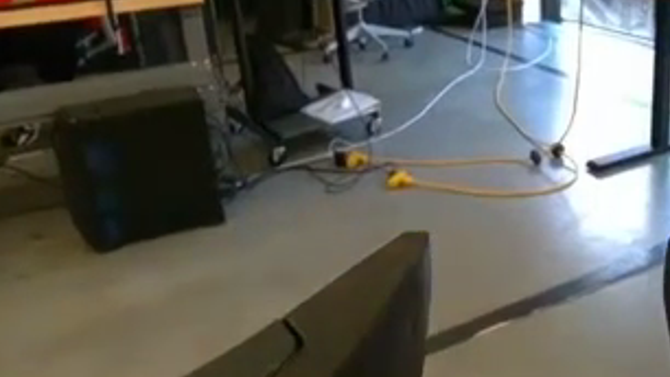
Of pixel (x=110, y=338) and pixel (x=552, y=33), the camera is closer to pixel (x=110, y=338).
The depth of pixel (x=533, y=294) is 2.10 m.
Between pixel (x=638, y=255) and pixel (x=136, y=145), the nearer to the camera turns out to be pixel (x=638, y=255).
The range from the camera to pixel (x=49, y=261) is 2.73 m.
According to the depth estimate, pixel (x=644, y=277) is 2.09 m from the camera.
